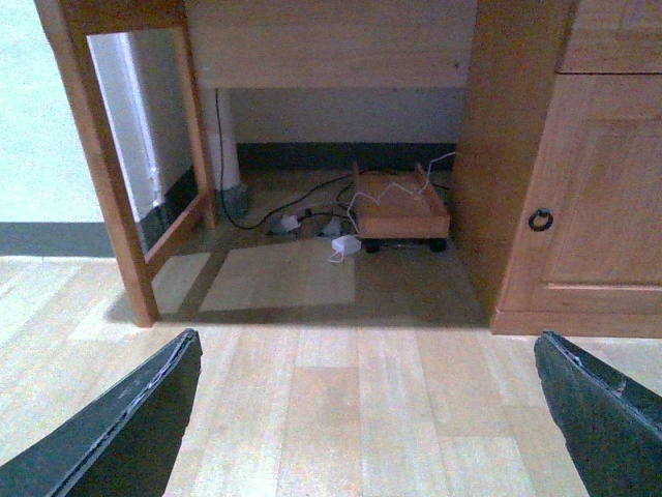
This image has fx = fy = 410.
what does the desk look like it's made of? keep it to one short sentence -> it looks like it's made of wood.
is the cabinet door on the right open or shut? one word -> shut
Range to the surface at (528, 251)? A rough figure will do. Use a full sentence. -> Judging by eye, the surface at (528, 251) is 767 millimetres from the camera.
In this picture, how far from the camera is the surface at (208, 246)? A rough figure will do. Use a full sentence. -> The range from the camera to the surface at (208, 246) is 1190 millimetres.
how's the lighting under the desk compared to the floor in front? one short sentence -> it's darker and more shadowed under the desk than on the floor in front.
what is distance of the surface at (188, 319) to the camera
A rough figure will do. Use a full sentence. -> The camera is separated from the surface at (188, 319) by 922 millimetres.
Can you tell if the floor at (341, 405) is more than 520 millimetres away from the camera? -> Yep
